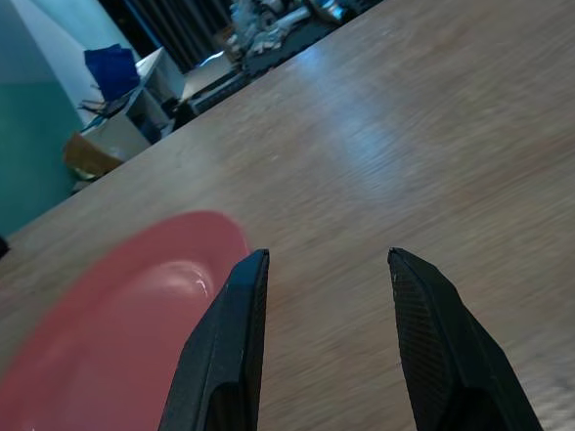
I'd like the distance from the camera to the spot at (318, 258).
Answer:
22.5 centimetres
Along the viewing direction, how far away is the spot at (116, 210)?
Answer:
44.5 centimetres
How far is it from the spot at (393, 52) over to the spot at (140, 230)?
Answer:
29.6 centimetres
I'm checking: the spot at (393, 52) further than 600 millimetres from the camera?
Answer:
no
